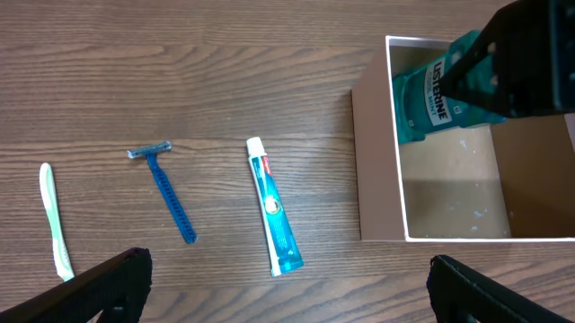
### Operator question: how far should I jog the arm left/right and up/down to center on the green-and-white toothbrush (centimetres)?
left 21.1; down 14.1

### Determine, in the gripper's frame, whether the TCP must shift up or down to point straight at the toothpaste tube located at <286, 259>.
down

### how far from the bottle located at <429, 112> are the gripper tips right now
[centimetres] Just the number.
22.7

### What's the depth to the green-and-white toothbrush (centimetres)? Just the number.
27.4

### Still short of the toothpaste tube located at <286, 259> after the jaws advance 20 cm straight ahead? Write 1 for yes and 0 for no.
0

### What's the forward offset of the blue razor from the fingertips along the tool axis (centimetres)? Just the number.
20.8

